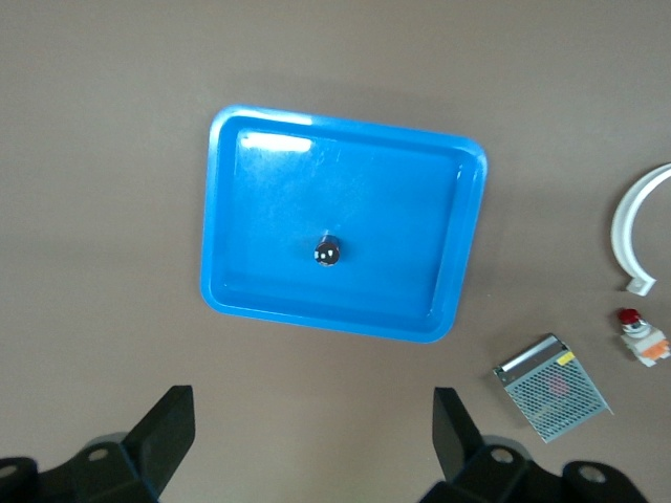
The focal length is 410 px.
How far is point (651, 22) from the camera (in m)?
0.467
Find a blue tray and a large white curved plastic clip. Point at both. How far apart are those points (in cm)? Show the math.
Blue tray: at (392, 194), depth ≈ 52.1 cm
Large white curved plastic clip: at (642, 282), depth ≈ 51.8 cm
Gap across the image ≈ 34.1 cm
Depth gap = 52.1 − 51.8 = 0.3 cm
Distance = √(gap across the image² + depth gap²) = √(34.1² + 0.3²) = 34.1 cm
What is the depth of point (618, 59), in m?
0.476
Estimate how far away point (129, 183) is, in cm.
52.6
